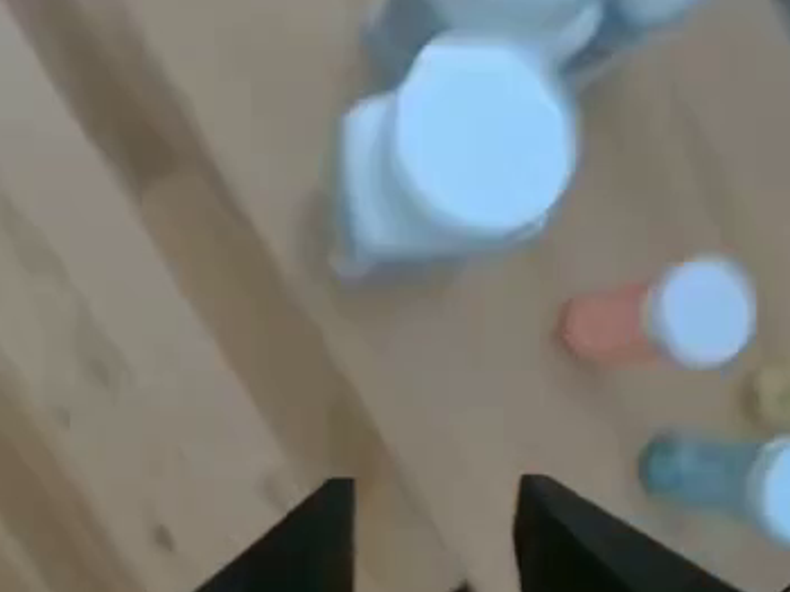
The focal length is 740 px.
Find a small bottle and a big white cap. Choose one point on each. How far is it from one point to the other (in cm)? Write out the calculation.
Small bottle: pixel (777, 482), depth ≈ 18.8 cm
Big white cap: pixel (486, 134), depth ≈ 14.2 cm
Gap across the image ≈ 11.0 cm
Depth gap = 18.8 - 14.2 = 4.6 cm
Total distance = sqrt(gap across the image^2 + depth gap^2) = sqrt(11.0^2 + 4.6^2) = 11.9 cm
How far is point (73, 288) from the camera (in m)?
0.350
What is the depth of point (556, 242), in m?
0.237
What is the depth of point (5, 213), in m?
0.344
